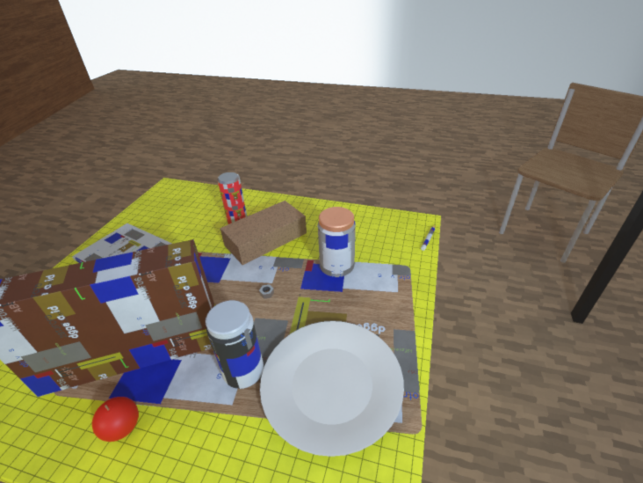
Tell which is farther away: the surface at column 399, row 387 or the box at column 263, row 231. Return JSON.
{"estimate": "box at column 263, row 231"}
Tell which is farther away: the surface at column 291, row 405 or the can at column 232, row 196. Return JSON.
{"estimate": "can at column 232, row 196"}
Tell which is farther away: the surface at column 102, row 384 or the jar at column 234, row 343. Return JSON.
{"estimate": "surface at column 102, row 384"}
Tell which is farther away: the surface at column 5, row 289 or the surface at column 534, row 228. Return JSON.
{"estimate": "surface at column 534, row 228"}
